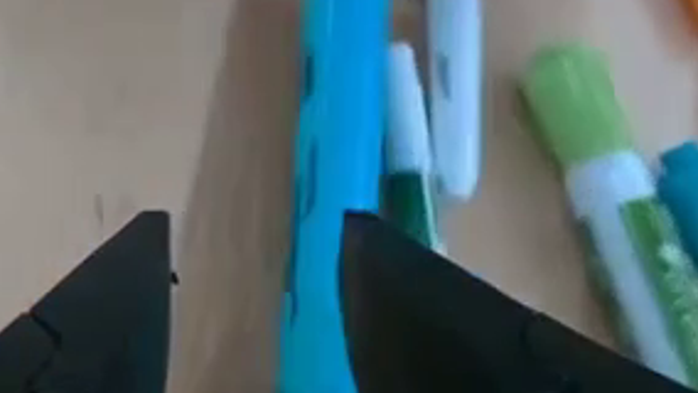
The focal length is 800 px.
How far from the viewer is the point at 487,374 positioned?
0.07 meters

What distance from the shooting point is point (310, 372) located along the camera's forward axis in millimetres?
148

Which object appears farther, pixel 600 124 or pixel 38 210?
pixel 600 124

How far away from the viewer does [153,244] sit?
0.304 ft

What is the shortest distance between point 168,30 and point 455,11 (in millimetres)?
67

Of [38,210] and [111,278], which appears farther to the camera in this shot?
[38,210]

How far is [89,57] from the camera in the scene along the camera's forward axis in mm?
161

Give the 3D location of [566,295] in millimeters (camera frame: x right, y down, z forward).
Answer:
(46, 21, 190)

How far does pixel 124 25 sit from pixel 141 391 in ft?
0.35

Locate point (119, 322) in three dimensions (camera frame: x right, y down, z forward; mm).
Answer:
(-21, 12, 71)

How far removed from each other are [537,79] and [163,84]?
8.5cm

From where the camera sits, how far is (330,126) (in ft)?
0.53

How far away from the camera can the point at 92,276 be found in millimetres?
82

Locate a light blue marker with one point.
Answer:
[328, 229]

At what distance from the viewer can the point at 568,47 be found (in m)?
0.19

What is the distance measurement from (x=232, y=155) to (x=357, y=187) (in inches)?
1.09

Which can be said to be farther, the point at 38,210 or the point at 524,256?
the point at 524,256

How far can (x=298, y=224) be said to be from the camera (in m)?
0.16
